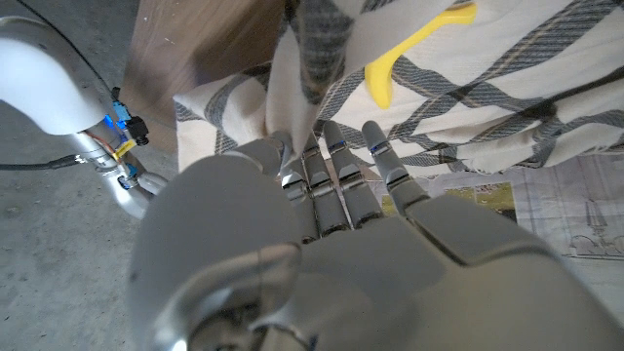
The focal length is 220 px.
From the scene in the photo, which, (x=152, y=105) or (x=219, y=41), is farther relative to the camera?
(x=152, y=105)

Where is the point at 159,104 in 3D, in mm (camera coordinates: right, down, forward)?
(-352, -167, 516)

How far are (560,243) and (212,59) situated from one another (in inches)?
29.85

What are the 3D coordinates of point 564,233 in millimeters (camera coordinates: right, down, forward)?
(536, 101, 453)

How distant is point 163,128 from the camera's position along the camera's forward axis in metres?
0.625

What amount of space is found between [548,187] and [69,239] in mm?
1187

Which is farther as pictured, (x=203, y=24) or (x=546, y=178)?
(x=546, y=178)

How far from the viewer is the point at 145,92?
1.558 feet

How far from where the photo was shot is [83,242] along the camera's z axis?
59.0 cm

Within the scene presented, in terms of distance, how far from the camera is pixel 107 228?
626 millimetres

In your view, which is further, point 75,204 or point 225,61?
point 75,204

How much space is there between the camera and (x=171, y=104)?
0.511m

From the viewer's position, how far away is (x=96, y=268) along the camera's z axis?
59.5cm

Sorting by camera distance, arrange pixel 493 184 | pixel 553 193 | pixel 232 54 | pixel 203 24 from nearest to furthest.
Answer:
pixel 203 24 < pixel 232 54 < pixel 553 193 < pixel 493 184

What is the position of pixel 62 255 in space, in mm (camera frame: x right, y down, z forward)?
(-634, 179, 563)

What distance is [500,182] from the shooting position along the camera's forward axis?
55.6 centimetres

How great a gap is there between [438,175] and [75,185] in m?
1.054

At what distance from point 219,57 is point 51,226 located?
631mm

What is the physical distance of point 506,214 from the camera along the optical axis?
52.7cm

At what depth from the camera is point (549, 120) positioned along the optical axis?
0.320 m

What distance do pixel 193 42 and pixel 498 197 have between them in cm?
73.3

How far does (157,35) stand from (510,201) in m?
0.795

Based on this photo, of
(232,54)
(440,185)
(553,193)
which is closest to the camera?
(232,54)
